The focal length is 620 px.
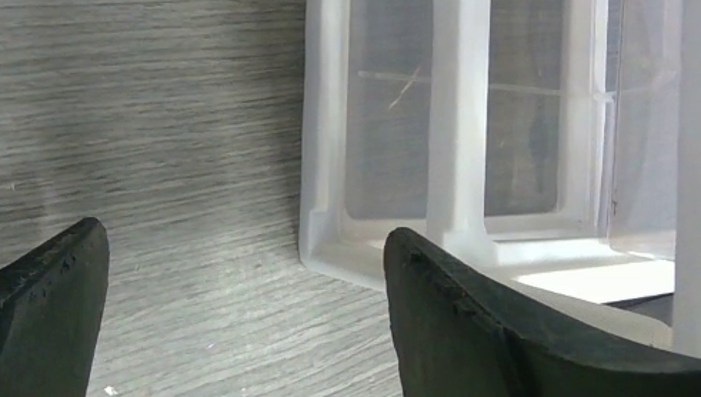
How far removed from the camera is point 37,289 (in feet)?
0.310

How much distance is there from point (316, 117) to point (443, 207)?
63mm

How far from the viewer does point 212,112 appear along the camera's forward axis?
0.206 m

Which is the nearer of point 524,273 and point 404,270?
point 404,270

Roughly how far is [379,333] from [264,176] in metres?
0.084

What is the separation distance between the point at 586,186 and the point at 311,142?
14.0 cm

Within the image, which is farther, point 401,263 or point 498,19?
point 498,19

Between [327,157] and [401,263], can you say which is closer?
[401,263]

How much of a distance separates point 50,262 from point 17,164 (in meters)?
0.080

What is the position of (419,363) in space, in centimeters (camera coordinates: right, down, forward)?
(1.2, 3.1, 12.2)

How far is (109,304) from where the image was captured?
190 millimetres

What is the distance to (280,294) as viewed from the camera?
228 millimetres

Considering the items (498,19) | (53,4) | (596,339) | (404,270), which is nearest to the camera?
(596,339)

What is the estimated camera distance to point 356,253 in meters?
0.220

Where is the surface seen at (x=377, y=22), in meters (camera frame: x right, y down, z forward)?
(0.010, -0.070, 0.247)

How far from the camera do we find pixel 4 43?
16.5 cm

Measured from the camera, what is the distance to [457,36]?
17.3 cm

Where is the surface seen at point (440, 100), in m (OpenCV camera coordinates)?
(0.024, -0.027, 0.177)

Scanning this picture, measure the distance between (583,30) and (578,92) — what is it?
0.028m

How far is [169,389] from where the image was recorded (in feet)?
0.672

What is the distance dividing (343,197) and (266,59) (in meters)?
0.057

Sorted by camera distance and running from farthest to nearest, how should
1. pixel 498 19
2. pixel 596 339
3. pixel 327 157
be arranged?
pixel 498 19 → pixel 327 157 → pixel 596 339

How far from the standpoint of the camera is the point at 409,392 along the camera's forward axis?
5.10 inches
